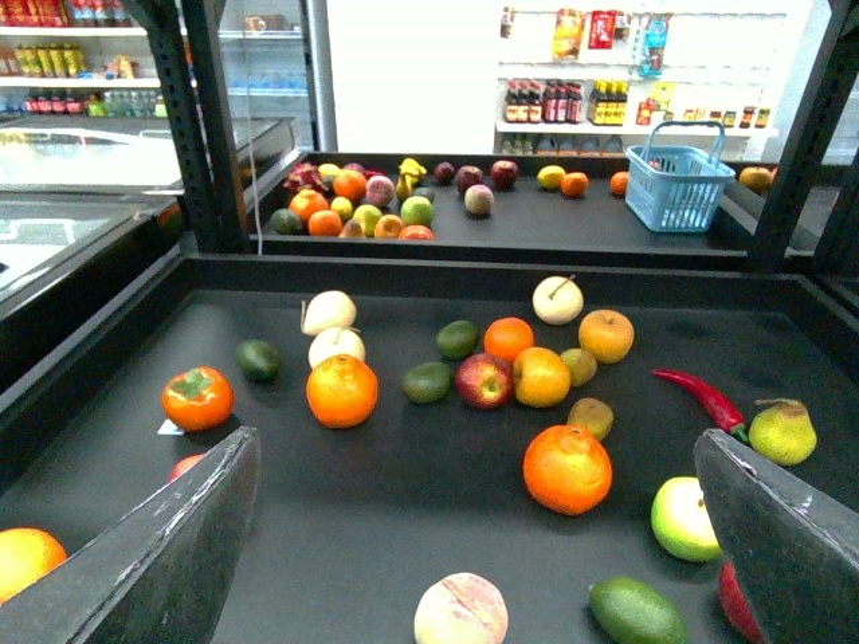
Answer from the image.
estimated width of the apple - 3.2 inches
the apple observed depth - 29.2 inches
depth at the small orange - 32.1 inches
